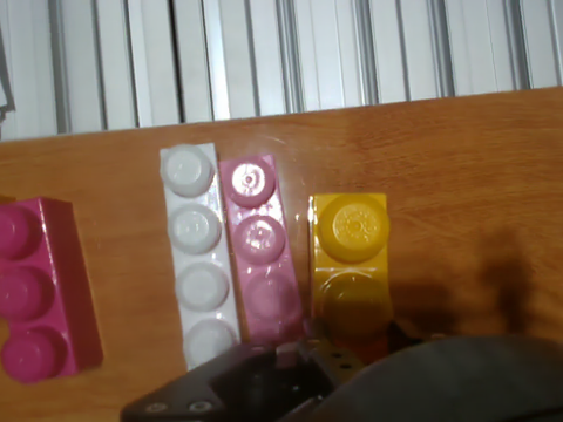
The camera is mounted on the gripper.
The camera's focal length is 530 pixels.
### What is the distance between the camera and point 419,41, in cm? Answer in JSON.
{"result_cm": 31.9}

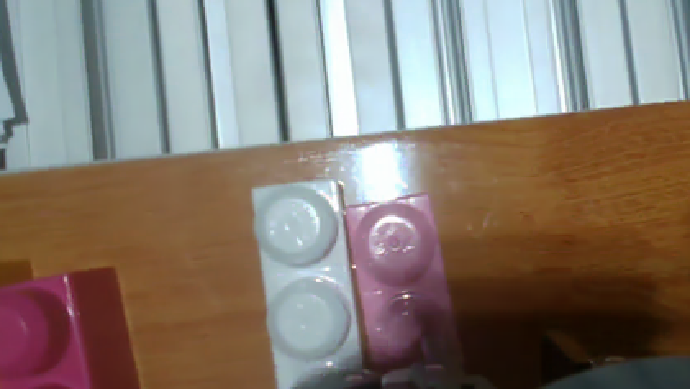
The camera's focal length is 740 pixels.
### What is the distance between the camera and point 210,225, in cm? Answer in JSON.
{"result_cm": 28.3}

